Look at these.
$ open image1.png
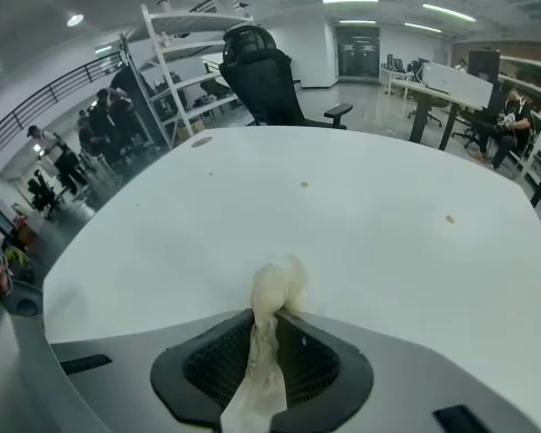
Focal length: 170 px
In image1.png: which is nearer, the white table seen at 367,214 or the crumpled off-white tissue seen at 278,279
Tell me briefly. That's the crumpled off-white tissue.
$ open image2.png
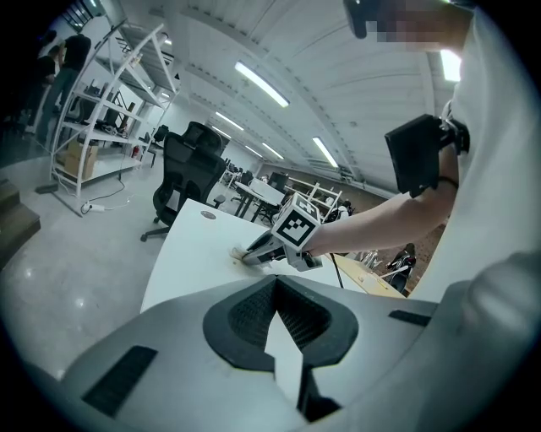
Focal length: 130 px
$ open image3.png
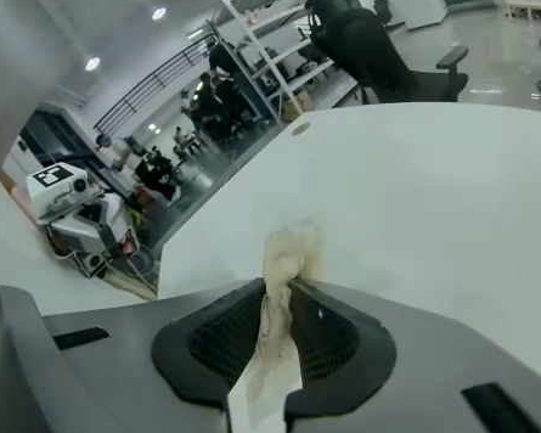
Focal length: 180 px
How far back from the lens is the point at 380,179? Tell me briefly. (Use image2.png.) Roughly 117.9 inches.
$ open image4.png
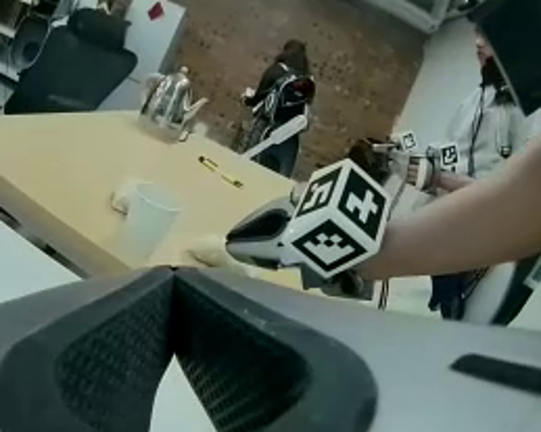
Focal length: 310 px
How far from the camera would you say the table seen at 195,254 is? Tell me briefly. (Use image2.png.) It's 9.2 inches away.
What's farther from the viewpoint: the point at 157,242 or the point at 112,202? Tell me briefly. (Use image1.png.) Looks like the point at 112,202.
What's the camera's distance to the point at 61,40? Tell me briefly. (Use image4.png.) Somewhere near 42.4 inches.
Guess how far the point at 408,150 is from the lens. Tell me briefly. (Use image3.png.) About 7.7 inches.
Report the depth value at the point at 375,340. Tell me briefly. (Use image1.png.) That's 3.6 inches.
